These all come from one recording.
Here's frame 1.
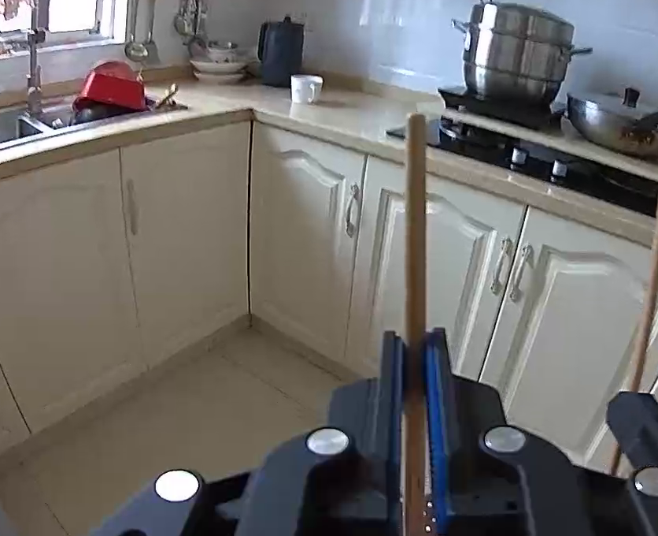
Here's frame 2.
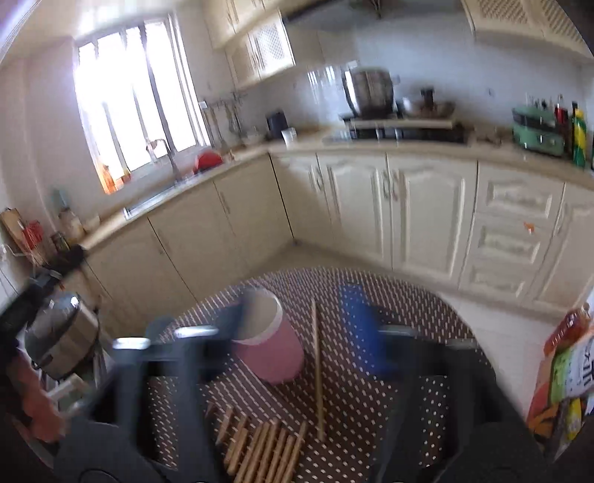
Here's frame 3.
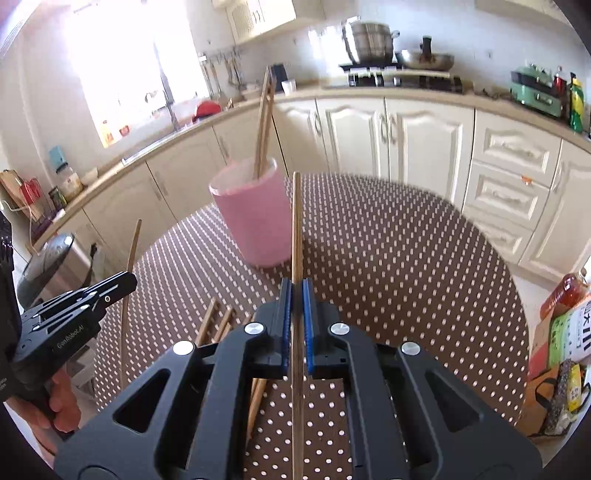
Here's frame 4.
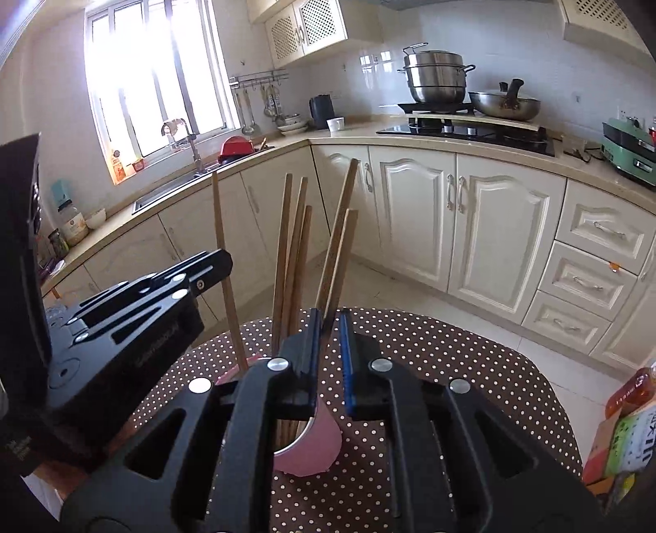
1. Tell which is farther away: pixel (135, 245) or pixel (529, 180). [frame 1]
pixel (135, 245)
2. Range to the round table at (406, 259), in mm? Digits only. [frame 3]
239
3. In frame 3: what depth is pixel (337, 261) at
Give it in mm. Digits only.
261
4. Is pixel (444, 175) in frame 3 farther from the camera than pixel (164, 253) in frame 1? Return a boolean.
False
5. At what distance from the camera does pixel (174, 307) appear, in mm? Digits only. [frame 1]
1397
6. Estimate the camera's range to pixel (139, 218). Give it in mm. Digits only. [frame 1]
1174
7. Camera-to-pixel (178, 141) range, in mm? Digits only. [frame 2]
1591
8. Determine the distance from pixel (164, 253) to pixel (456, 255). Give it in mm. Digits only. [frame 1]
774
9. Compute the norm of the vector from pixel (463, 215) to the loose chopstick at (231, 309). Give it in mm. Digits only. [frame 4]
944
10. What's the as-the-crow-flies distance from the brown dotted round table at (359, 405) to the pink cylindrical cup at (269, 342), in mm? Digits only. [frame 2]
137
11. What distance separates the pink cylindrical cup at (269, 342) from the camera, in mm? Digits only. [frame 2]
229
